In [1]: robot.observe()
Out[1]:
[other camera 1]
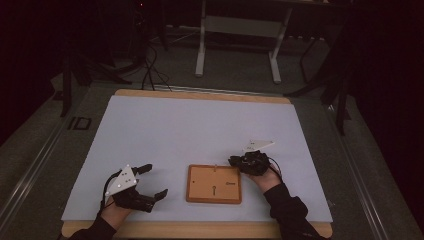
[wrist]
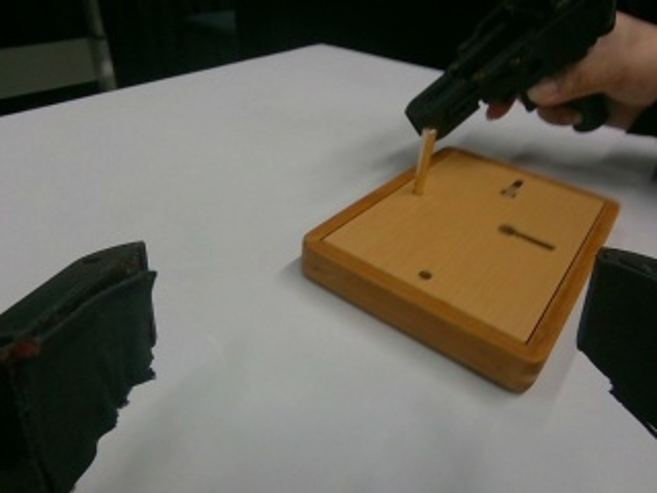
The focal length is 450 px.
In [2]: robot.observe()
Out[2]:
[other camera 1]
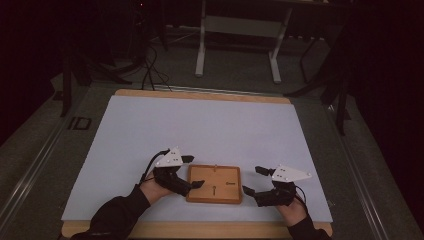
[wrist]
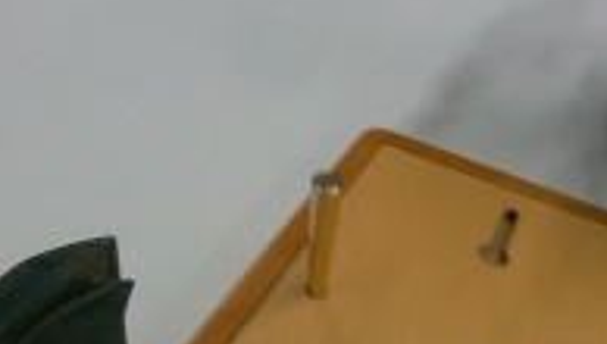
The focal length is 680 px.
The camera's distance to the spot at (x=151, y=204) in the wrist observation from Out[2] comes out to 24.8 cm.
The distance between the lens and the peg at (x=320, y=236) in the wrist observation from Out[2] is 17.7 cm.
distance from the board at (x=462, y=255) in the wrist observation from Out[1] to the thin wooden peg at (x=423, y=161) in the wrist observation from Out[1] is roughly 7.3 cm
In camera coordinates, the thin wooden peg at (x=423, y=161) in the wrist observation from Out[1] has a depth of 26.6 cm.
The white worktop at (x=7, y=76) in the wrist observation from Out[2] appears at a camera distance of 30.5 cm.
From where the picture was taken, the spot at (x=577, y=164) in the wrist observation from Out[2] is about 28.2 cm away.
